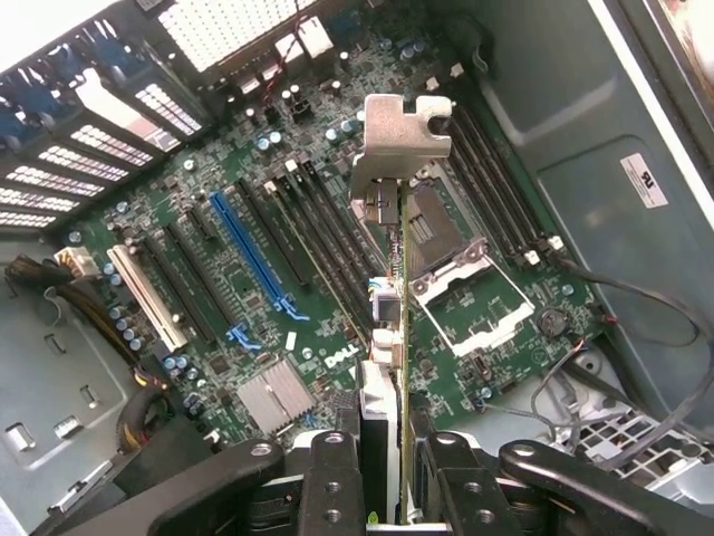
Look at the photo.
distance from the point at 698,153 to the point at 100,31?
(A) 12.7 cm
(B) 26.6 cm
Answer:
(B) 26.6 cm
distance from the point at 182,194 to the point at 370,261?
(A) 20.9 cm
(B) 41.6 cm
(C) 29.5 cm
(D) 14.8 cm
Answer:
(D) 14.8 cm
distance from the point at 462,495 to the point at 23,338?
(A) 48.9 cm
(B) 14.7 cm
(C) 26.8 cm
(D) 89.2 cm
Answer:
(C) 26.8 cm
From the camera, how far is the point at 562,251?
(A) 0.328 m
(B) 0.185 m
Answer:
(A) 0.328 m
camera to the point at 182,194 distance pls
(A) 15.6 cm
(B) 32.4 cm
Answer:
(B) 32.4 cm
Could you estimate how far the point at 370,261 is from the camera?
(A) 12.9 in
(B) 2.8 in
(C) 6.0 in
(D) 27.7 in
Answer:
(A) 12.9 in
